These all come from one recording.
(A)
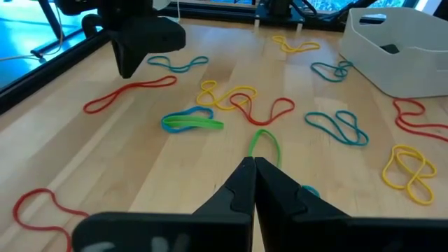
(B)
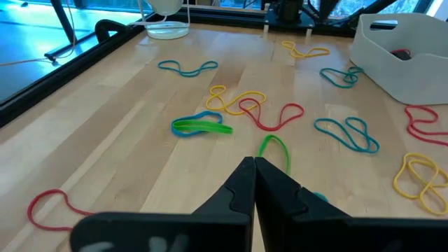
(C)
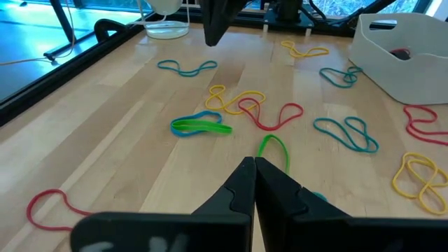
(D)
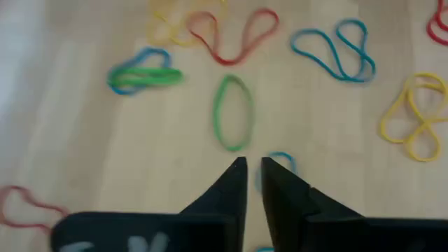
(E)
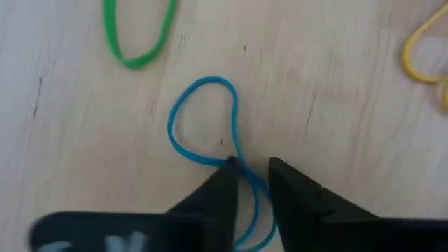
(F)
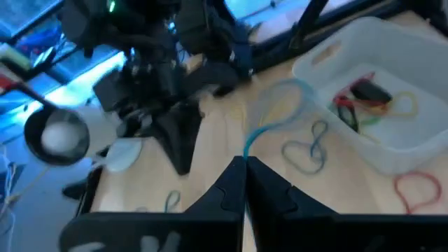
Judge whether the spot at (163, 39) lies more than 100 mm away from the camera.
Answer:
Yes.
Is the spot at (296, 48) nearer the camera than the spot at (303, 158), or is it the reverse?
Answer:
The spot at (303, 158), it seems.
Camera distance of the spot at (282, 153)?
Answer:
Around 358 mm.
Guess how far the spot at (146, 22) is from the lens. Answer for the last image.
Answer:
Close to 271 mm.
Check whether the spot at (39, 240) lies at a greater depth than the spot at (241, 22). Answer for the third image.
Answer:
No.
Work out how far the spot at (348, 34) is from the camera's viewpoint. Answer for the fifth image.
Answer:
I'd estimate 85 mm.
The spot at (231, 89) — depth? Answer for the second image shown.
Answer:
It's roughly 380 mm from the lens.
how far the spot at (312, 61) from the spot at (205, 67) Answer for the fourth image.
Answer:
approx 107 mm
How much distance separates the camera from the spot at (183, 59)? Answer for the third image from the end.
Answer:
That's 239 mm.
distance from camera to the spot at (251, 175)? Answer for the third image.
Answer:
The camera is 83 mm from the spot at (251, 175).
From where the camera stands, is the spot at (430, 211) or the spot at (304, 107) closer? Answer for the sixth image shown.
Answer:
Should be the spot at (430, 211).
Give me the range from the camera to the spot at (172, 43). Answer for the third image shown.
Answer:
It's about 522 mm away.
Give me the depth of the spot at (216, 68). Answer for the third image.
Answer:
431 mm from the camera.
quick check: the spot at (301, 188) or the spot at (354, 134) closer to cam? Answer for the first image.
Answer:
The spot at (301, 188) is closer.
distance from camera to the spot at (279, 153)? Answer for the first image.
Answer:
Estimated at 265 mm.
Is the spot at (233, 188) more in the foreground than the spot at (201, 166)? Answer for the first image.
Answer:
Yes.
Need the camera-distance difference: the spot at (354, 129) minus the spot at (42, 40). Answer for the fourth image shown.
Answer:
My estimate is -76 mm.
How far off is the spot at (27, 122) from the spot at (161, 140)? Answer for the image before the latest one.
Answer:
Estimated: 62 mm.
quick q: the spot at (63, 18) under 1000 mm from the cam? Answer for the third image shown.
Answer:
No.
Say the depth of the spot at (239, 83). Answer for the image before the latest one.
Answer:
That's 89 mm.
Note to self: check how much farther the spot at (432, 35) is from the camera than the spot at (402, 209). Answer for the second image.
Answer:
187 mm, approximately.
